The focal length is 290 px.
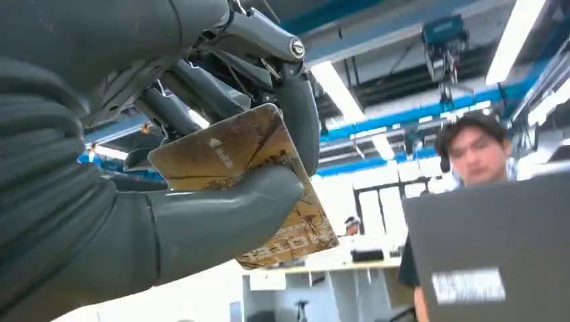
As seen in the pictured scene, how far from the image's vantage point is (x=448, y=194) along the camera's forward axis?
0.994ft

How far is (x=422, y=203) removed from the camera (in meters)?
0.32

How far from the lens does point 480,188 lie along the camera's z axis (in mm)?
291

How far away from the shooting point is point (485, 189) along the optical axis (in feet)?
0.95

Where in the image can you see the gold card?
(234,158)
